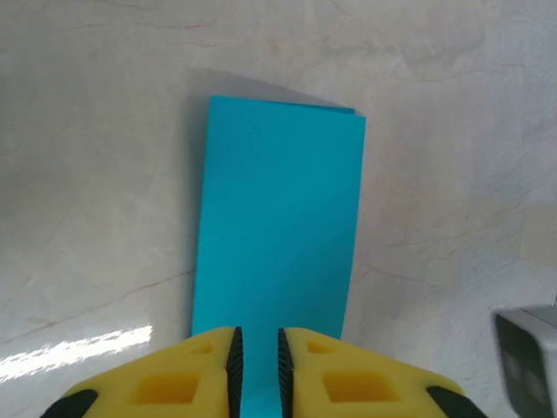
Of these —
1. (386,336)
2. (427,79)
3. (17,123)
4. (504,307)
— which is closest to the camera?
(17,123)

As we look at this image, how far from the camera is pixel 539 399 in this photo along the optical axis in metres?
0.15

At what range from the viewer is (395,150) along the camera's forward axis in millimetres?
224

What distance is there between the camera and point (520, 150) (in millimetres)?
345

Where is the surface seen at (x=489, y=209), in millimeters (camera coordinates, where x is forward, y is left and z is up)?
(327, -171, -1)

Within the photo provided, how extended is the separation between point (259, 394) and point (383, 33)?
0.599 feet

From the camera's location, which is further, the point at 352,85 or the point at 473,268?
the point at 473,268

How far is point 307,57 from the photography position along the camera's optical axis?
6.60 inches

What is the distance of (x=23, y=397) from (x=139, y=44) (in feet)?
0.39

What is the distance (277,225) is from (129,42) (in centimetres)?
8.7

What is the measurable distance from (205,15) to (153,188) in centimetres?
6.3

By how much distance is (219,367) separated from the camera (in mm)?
70

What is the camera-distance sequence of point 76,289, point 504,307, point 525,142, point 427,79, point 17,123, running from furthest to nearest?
1. point 504,307
2. point 525,142
3. point 427,79
4. point 76,289
5. point 17,123

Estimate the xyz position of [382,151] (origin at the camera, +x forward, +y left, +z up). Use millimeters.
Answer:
(216, -57, 32)

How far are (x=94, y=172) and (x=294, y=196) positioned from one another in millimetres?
79

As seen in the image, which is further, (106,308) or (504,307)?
(504,307)

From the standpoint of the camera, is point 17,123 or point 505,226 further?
point 505,226

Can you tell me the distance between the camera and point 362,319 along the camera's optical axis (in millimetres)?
236

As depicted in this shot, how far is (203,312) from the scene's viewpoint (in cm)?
15.3

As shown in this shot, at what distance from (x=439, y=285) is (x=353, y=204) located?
5.78 inches

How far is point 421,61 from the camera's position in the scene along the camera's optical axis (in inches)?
8.80

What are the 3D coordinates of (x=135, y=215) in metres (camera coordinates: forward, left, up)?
(0.132, 0.049, -0.002)

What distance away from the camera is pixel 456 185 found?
11.05 inches
